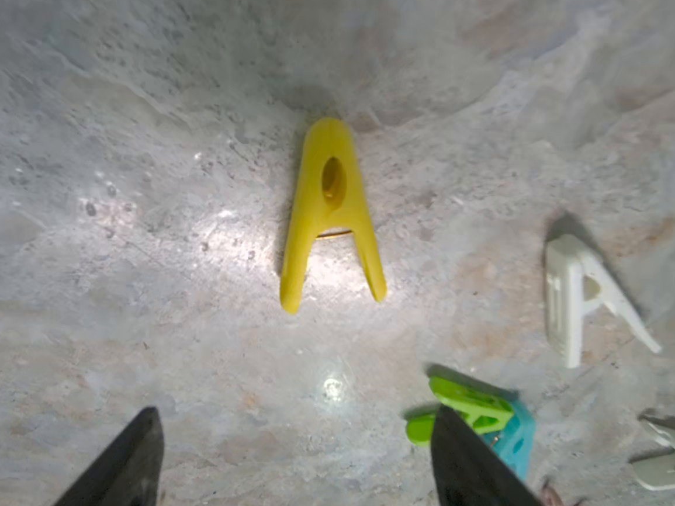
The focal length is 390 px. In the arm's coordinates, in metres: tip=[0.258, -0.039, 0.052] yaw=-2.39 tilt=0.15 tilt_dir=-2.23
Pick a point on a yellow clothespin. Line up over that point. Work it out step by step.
Yellow clothespin: pixel (329, 203)
Spot straight below the gripper: (278, 305)
Gap right in the picture ≈ 0.015 m
Gap up in the picture ≈ 0.037 m
Picture right, in the arm's axes = (cos(yaw), sin(yaw)) = (cos(-2.39), sin(-2.39)) = (-0.731, -0.683)
Picture up, in the arm's axes = (-sin(yaw), cos(yaw)) = (0.683, -0.731)
Move = gap right × picture right + gap up × picture up = 0.015 × (-0.731, -0.683) + 0.037 × (0.683, -0.731) = (0.014, -0.037) m
Goal = tip + move = (0.258, -0.039) + (0.014, -0.037) = (0.272, -0.076) m
Length of the move = √(0.014² + (-0.037)²) = 0.040 m
Lined up before moving (within 0.02 m)? 0.040 ≥ 0.02, so no
